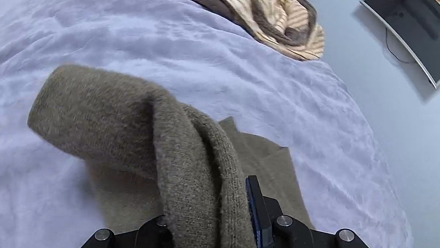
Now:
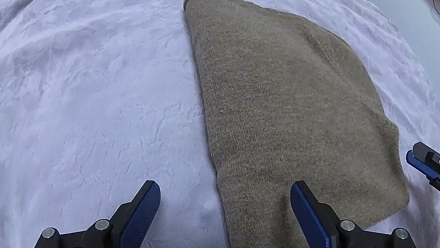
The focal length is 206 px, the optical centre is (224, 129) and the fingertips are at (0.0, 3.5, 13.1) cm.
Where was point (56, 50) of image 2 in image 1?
[16, 170]
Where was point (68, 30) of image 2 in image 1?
[23, 147]
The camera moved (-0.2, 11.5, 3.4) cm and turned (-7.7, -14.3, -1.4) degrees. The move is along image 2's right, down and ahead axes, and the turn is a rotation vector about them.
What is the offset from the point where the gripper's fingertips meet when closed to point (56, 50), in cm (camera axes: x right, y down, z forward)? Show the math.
Match in image 1: (16, 170)
Lens distortion: too large to triangulate
Depth ~ 17.4 cm
Right of the camera ~ -20.4 cm
Down from the camera ~ -9.6 cm
From the fingertips = (right, down, depth) - fingertips = (-20.4, -9.6, 17.4) - (0.0, 3.5, 13.1) = (-20.4, -13.1, 4.3) cm
Between the fingers? no
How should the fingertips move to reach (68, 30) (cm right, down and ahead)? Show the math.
Match in image 1: (23, 147)
Lens distortion: too large to triangulate
Depth ~ 18.4 cm
Right of the camera ~ -19.9 cm
Down from the camera ~ -12.5 cm
From the fingertips = (right, down, depth) - fingertips = (-19.9, -12.5, 18.4) - (0.0, 3.5, 13.1) = (-19.9, -16.0, 5.3) cm
Between the fingers? no
